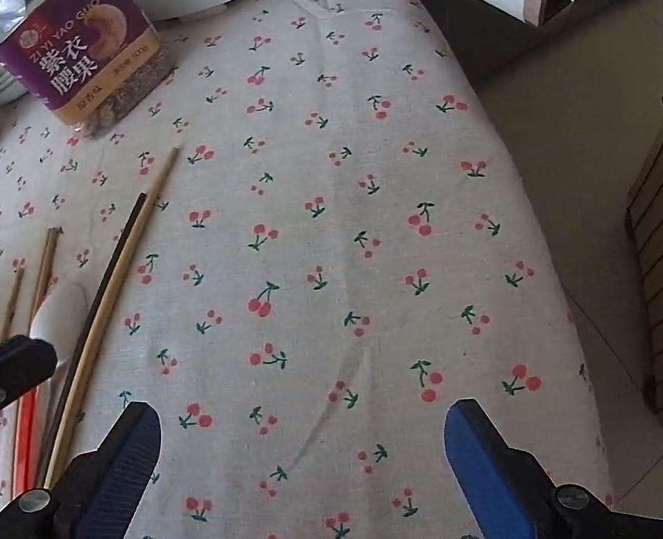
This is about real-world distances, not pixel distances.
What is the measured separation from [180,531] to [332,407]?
97 millimetres

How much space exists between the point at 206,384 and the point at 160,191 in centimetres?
12.3

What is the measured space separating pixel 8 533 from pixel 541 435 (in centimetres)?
18.4

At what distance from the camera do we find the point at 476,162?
224 mm

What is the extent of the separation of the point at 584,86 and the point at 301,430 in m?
0.66

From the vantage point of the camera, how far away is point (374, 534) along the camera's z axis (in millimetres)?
167

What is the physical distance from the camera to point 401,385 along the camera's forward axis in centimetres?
19.0

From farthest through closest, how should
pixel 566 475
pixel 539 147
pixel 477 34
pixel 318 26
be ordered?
pixel 539 147 > pixel 477 34 > pixel 318 26 > pixel 566 475

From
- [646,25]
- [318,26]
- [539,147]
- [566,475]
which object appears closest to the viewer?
[566,475]

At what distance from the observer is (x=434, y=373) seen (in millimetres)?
188

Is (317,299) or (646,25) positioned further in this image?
(646,25)

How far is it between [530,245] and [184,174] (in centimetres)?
19.7

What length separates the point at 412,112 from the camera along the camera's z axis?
0.796 feet

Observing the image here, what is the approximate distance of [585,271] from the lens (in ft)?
1.61

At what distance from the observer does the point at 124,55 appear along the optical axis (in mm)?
260

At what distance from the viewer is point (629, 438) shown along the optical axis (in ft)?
1.36

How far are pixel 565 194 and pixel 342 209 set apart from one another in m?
0.43

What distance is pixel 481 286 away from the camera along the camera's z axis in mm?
197

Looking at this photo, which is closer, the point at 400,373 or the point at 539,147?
the point at 400,373

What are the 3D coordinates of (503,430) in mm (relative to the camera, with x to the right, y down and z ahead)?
(72, 66, 171)

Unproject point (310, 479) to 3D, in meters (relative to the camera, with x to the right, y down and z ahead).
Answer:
(-0.008, 0.091, 0.182)

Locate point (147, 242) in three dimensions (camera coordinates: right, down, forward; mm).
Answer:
(-106, -16, 248)

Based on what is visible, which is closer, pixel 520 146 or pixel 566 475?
pixel 566 475
